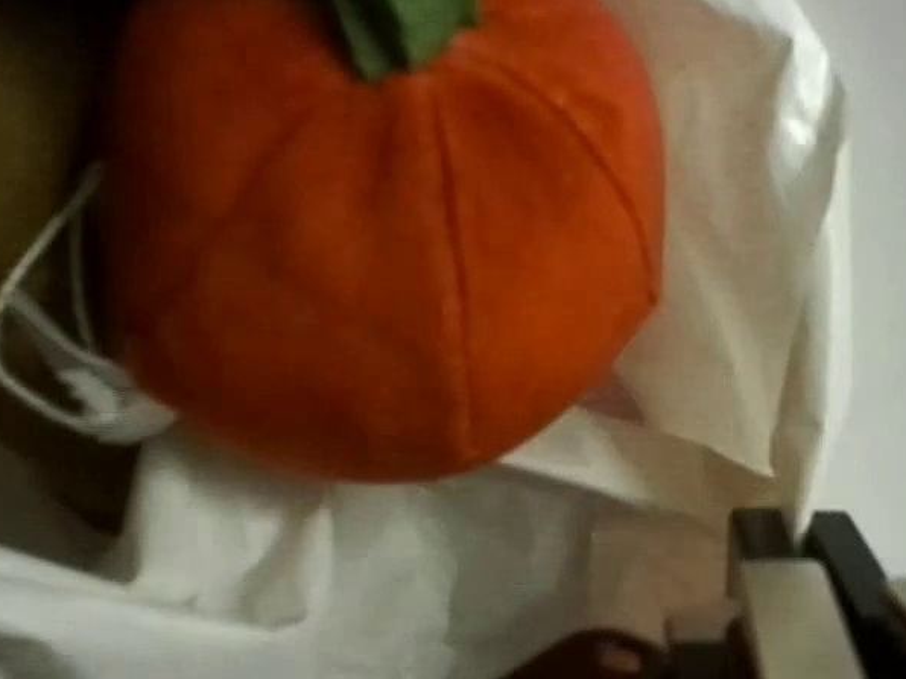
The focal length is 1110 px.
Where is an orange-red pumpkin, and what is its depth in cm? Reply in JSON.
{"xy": [380, 236], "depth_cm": 13.3}
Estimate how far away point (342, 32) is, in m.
0.13
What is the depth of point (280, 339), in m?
0.14
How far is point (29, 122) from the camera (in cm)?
15.2
